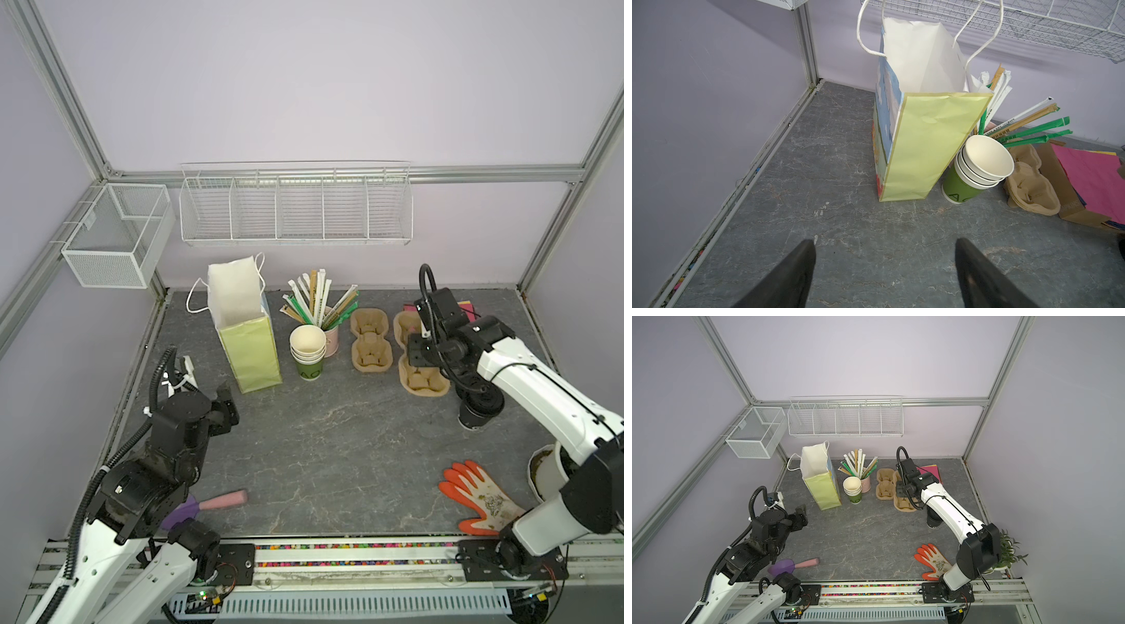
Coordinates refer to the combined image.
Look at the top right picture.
What direction, left or right, puts the gripper in line with the open green paper bag @ (930, 144)?
[A] right
[B] left
[A] right
How far must you still advance to be level with the open green paper bag @ (930, 144)?
[A] 33.5 centimetres
[B] 16.7 centimetres
[B] 16.7 centimetres
